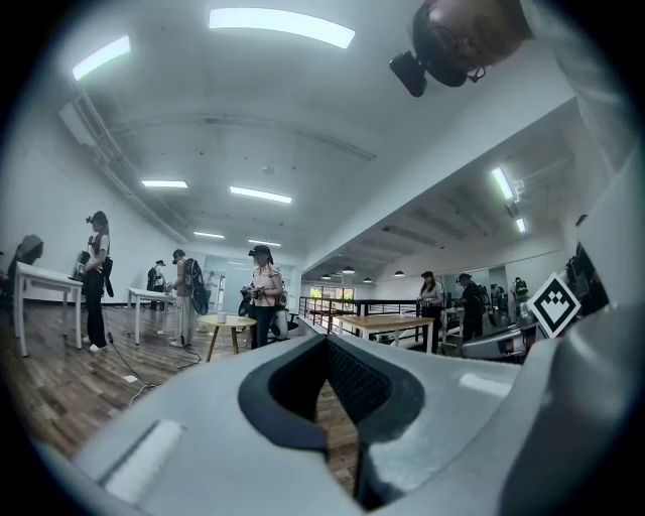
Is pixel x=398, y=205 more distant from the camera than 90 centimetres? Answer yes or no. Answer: yes
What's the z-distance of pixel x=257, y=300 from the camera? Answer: 161 centimetres
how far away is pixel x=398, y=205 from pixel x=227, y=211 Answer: 528 centimetres
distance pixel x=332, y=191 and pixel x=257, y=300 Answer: 315 centimetres
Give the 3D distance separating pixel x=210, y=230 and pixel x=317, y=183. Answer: 494 centimetres
